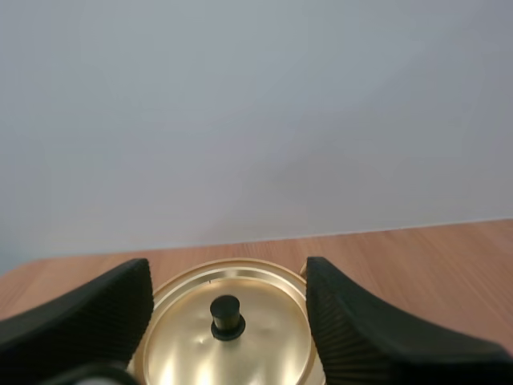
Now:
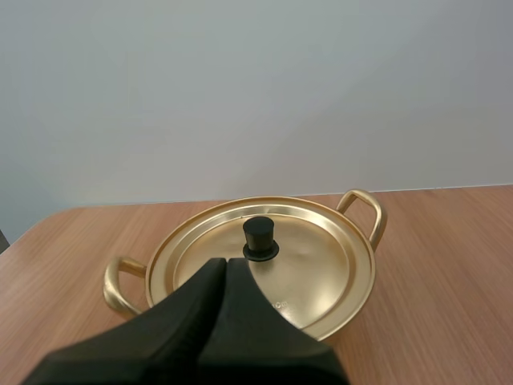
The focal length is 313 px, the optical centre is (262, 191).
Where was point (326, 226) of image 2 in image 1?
[290, 292]
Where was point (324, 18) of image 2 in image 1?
[284, 83]
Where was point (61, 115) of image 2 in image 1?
[23, 172]
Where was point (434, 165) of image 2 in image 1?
[391, 209]
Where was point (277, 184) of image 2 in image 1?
[246, 230]
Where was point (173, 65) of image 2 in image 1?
[140, 125]
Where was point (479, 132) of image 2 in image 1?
[429, 180]
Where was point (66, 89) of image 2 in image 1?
[29, 147]
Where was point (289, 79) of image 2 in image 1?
[254, 136]
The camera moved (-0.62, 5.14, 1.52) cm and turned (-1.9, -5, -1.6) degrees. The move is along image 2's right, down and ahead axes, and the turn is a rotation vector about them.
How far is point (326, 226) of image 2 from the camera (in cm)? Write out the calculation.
Match in image 1: (290, 292)
Lens distortion: small
Without the rotation = (290, 292) rotated by (1.9, 5, 1.6) degrees = (315, 283)
Disparity in y = 283 - 226 = 57 px
Pixels from centre = 283 - 191 = 92 px
Depth = (focal length · move down - pixels from centre · move ahead) / disparity = (313 · 5.14 - 92 · 1.52) / 57 = (1608.82 - 139.84) / 57 = 1468.98 / 57 = 25.8 cm
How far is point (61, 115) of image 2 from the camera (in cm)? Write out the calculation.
Match in image 1: (23, 172)
Lens distortion: small
Without the rotation = (23, 172) rotated by (1.9, 5, 1.6) degrees = (64, 157)
Disparity in y = 157 - 115 = 42 px
Pixels from centre = 157 - 191 = -34 px
Depth = (focal length · move down - pixels from centre · move ahead) / disparity = (313 · 5.14 - (-34) · 1.52) / 42 = (1608.82 - (-51.68)) / 42 = 1660.5 / 42 = 39.5 cm
